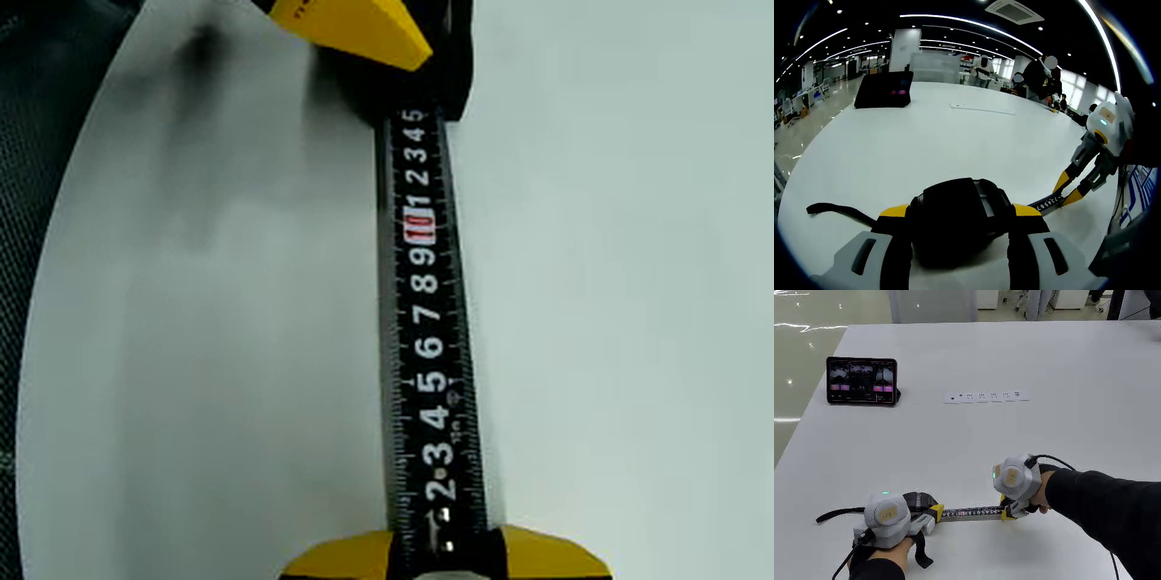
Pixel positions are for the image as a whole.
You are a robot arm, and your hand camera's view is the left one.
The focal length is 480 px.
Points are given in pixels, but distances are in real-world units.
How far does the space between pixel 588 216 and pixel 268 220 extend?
4.55 inches

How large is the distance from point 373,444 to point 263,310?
58mm

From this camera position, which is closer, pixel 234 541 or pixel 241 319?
pixel 234 541

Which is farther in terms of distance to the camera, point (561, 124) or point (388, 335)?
point (561, 124)

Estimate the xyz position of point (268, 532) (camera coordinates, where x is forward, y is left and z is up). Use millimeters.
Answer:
(130, 39, -74)

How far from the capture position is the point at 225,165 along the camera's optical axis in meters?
0.184

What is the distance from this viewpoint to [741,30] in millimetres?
185

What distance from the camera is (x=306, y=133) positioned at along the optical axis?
0.184m

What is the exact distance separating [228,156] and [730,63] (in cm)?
24.7

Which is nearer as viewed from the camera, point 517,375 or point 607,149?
point 517,375

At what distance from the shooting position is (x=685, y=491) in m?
0.117

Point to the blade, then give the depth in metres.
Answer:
(422, 307), 0.127 metres

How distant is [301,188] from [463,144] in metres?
0.063

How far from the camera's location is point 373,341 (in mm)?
148

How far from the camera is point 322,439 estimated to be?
0.139 metres

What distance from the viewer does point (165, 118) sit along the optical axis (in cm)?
20.1

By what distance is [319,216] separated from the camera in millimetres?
168

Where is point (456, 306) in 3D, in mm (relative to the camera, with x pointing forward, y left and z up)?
(126, -19, -4)
